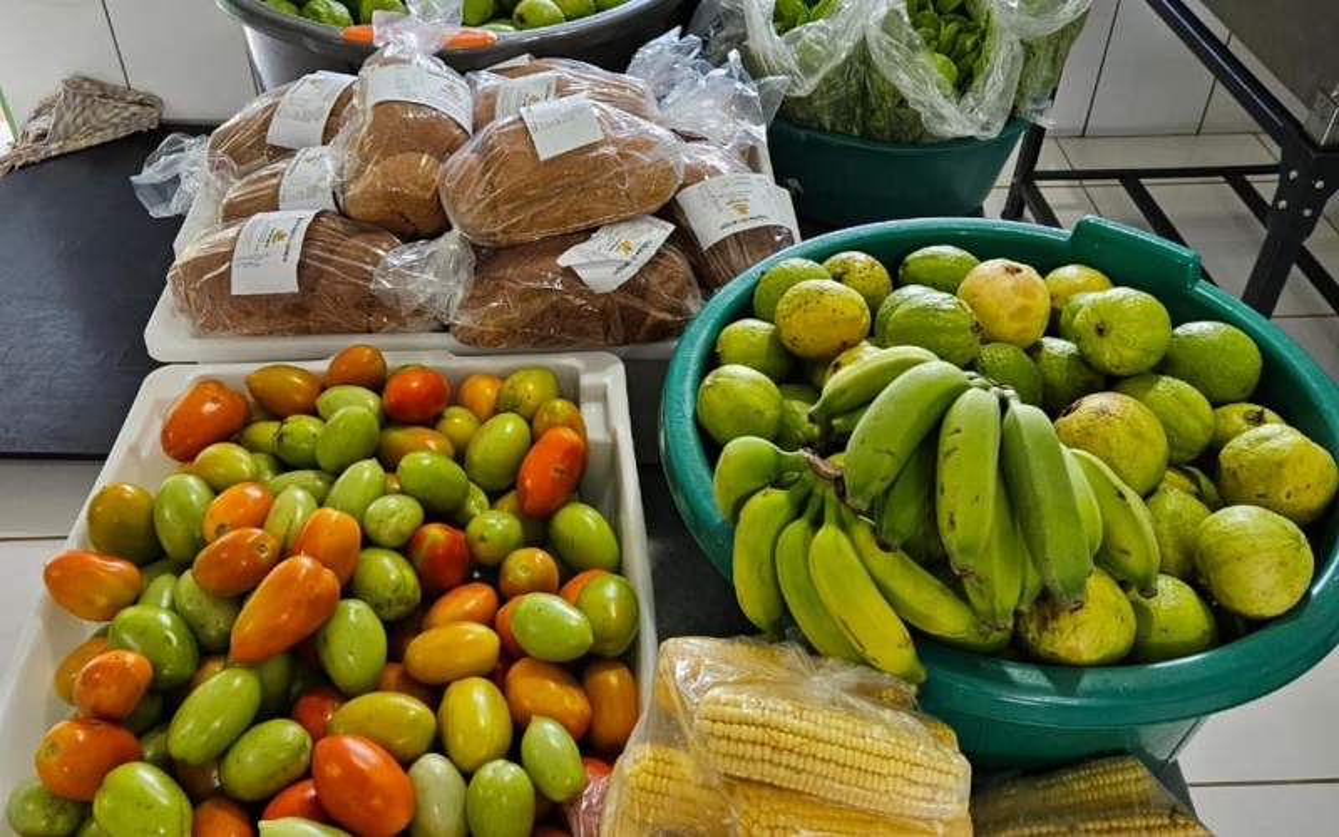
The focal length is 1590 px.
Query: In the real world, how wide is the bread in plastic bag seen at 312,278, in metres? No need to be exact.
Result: 0.1
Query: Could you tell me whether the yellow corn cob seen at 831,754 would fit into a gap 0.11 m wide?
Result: yes
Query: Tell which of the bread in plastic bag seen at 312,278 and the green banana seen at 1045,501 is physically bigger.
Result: bread in plastic bag
